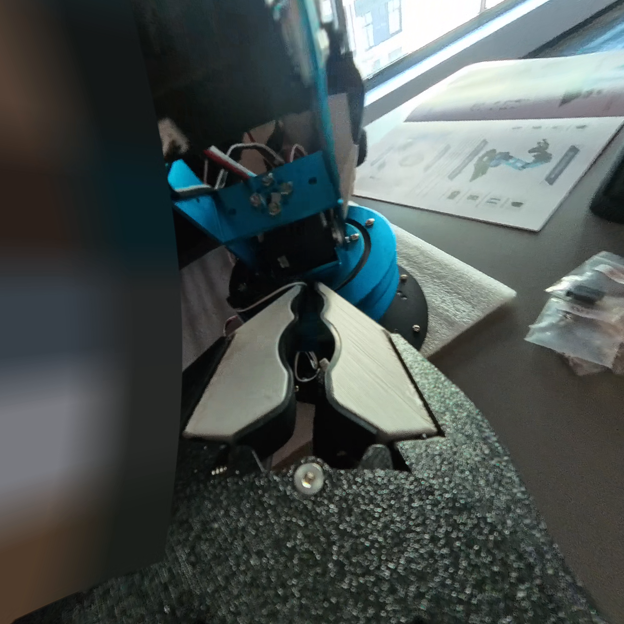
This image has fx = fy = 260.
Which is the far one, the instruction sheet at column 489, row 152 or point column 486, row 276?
instruction sheet at column 489, row 152

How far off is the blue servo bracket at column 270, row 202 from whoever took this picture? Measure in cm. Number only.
11.2

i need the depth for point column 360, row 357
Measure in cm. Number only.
8.6

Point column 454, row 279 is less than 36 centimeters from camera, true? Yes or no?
yes

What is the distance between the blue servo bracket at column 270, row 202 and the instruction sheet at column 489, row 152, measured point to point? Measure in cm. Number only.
35.7

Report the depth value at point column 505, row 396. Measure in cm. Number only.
16.7

